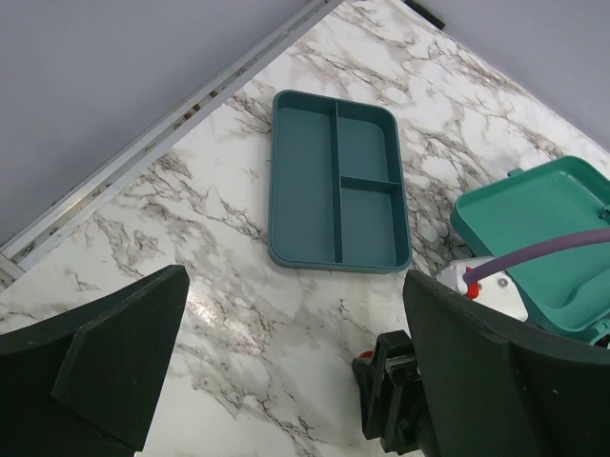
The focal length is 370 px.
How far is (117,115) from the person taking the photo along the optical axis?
0.39 m

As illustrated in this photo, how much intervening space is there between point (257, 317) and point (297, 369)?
0.205 feet

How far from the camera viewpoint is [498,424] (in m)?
0.07

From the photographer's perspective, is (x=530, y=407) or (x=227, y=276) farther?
(x=227, y=276)

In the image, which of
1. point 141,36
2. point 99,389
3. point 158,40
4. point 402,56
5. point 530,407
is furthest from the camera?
point 402,56

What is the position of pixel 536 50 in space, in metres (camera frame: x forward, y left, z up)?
(0.571, -0.354, 0.282)

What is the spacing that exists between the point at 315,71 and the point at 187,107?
177mm

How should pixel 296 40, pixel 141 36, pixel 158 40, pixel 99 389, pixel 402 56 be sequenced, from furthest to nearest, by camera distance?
pixel 402 56
pixel 296 40
pixel 158 40
pixel 141 36
pixel 99 389

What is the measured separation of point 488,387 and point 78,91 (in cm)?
38.6

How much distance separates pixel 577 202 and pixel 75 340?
0.51m

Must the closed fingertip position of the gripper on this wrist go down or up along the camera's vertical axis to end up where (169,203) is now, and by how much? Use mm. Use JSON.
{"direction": "up", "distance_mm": 49}

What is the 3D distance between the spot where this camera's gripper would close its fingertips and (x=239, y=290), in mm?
230

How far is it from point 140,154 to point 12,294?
0.18 m

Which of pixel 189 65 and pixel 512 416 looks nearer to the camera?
pixel 512 416

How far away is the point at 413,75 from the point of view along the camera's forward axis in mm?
548

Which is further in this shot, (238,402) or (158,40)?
(158,40)

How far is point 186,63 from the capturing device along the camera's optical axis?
0.43 metres

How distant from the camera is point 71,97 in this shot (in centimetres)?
32.9

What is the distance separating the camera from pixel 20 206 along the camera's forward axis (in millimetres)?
352

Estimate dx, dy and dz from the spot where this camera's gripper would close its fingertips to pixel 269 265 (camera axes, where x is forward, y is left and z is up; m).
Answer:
(0.236, 0.033, -0.014)

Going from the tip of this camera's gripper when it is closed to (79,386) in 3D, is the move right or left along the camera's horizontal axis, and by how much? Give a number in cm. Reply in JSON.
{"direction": "left", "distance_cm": 4.4}

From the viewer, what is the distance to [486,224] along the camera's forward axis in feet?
1.28

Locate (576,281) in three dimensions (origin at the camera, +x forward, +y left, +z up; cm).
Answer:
(36.7, -26.7, -4.8)

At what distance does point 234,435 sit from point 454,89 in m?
0.54

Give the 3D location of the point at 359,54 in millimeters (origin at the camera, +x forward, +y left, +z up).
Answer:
(535, -75, 257)

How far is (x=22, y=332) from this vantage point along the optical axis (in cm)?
8.3

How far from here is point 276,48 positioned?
1.681 ft
